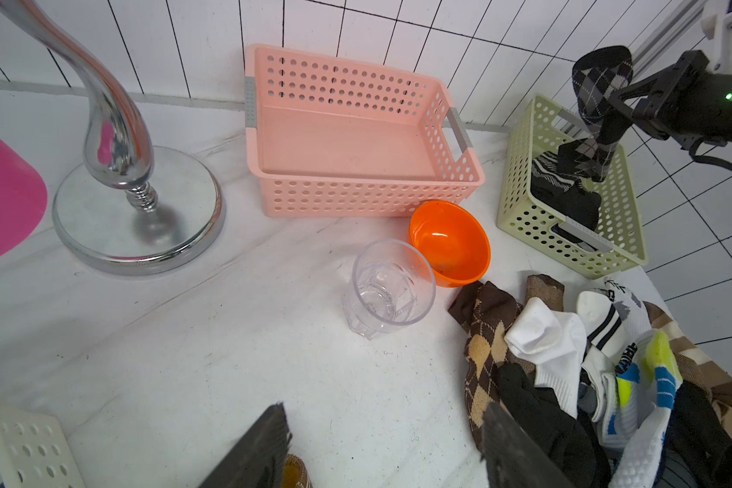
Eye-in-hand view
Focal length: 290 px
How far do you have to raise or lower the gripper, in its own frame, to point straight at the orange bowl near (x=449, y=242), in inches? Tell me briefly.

It's 3.4 in down in the gripper's frame.

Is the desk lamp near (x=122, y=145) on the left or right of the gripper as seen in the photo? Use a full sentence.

The side of the gripper that the desk lamp near (x=122, y=145) is on is the left.

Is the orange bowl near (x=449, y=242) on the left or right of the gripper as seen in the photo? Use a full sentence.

The side of the gripper that the orange bowl near (x=449, y=242) is on is the right.

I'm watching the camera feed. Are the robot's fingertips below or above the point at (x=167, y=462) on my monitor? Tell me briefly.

In the image, the robot's fingertips are above the point at (x=167, y=462).

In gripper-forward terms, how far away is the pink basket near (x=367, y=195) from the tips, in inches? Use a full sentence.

Along where the gripper points, the separation between its tips and the pink basket near (x=367, y=195) is 11.3 in.

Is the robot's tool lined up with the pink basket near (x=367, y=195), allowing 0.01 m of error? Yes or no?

no

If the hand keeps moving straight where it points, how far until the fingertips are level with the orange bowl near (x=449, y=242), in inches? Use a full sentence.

Moving straight along its axis, the tool tip reaches the level of the orange bowl near (x=449, y=242) after 11.9 in.

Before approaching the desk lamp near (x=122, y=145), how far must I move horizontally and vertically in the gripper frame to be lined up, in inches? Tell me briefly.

It's 8.2 in left and 2.0 in up.

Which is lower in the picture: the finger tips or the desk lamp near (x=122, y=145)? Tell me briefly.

The finger tips are lower in the picture.

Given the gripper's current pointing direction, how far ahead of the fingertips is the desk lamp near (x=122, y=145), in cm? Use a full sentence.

The forward offset of the desk lamp near (x=122, y=145) from the gripper's fingertips along the gripper's pointing direction is 19.1 cm.

